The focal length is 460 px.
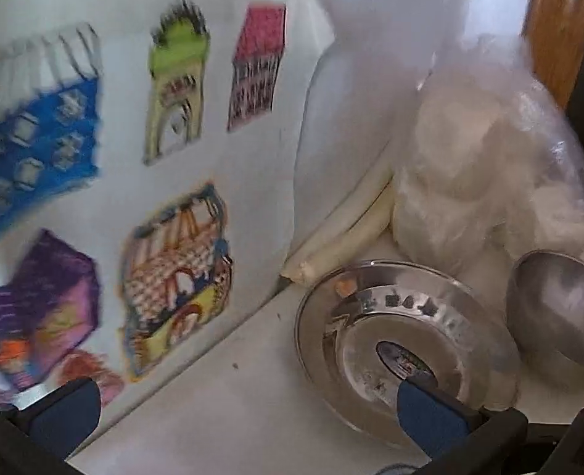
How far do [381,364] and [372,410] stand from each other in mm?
38

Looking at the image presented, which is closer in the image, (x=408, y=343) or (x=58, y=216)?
(x=58, y=216)

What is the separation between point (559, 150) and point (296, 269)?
0.726 ft

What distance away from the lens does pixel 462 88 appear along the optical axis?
0.326 metres

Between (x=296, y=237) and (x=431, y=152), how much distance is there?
11.5cm

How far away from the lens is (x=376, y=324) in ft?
1.048

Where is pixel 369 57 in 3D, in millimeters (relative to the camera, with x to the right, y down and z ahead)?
(56, -127, 305)

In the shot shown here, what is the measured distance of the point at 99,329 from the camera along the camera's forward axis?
0.647 feet

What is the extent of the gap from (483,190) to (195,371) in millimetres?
240

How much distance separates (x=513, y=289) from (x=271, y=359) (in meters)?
0.176

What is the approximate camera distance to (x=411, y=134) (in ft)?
1.093

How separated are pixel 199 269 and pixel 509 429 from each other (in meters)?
0.191

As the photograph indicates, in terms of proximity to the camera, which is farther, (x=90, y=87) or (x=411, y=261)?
(x=411, y=261)

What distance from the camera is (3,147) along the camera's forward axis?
4.79 inches

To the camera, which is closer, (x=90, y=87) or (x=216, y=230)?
(x=90, y=87)

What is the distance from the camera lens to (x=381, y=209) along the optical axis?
374 mm

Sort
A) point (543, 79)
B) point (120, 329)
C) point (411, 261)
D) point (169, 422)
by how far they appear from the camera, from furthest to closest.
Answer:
1. point (543, 79)
2. point (411, 261)
3. point (169, 422)
4. point (120, 329)

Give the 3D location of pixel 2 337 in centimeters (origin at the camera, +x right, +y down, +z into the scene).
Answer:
(-11.1, 3.7, 15.0)

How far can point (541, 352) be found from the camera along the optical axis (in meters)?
0.269

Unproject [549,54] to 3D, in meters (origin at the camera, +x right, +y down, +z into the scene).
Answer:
(0.290, -0.206, 0.429)

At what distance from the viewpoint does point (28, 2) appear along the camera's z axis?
107mm

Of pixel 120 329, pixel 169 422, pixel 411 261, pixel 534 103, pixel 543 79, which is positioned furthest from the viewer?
pixel 543 79

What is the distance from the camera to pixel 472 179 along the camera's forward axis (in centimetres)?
31.4
